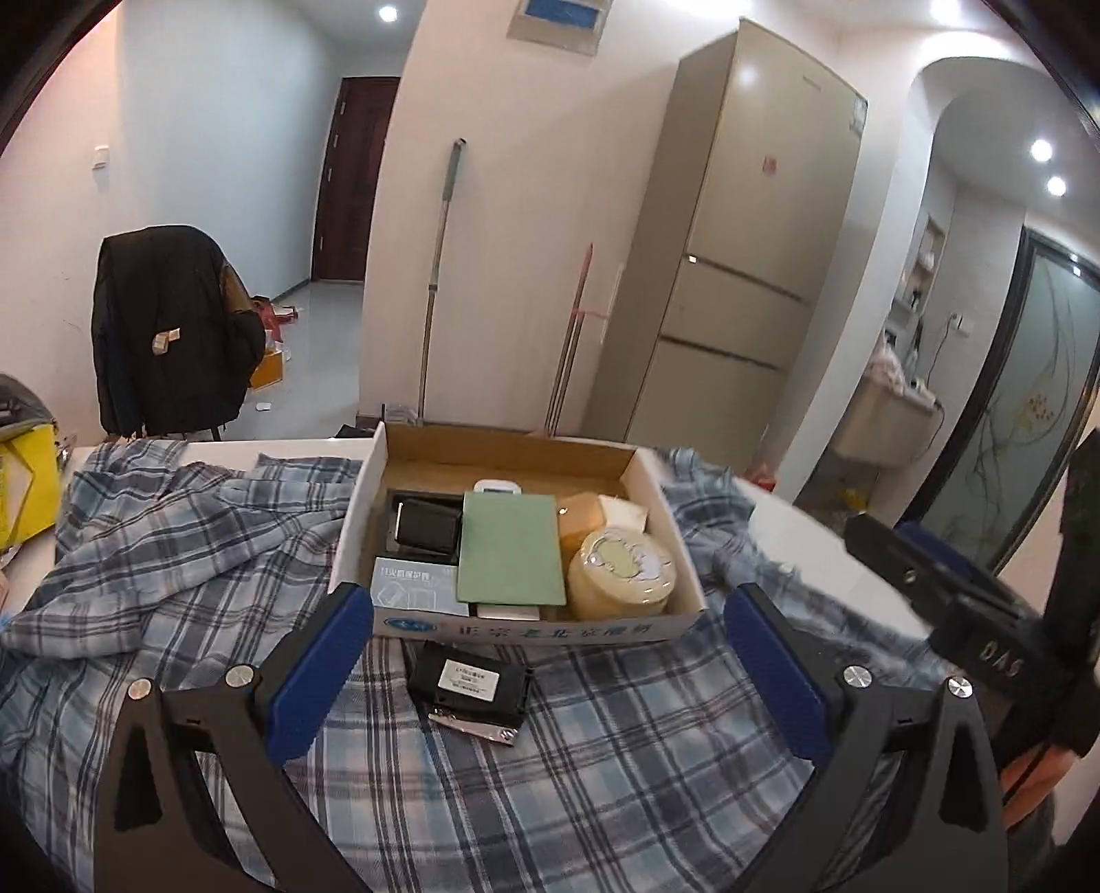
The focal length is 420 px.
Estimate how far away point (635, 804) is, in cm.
17.7
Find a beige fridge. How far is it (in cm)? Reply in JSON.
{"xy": [743, 227], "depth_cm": 96.4}
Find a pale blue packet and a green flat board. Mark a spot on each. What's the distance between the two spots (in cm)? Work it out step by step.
Pale blue packet: pixel (413, 584), depth ≈ 25.2 cm
Green flat board: pixel (513, 550), depth ≈ 28.7 cm
Offset in the image plane ≈ 6.4 cm
Depth offset = 28.7 - 25.2 = 3.5 cm
Total distance = √(offset in the image plane² + depth offset²) = √(6.4² + 3.5²) = 7.3 cm
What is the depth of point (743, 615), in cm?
9.7
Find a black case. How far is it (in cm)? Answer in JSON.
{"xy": [427, 526], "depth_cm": 27.3}
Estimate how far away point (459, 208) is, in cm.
126.1
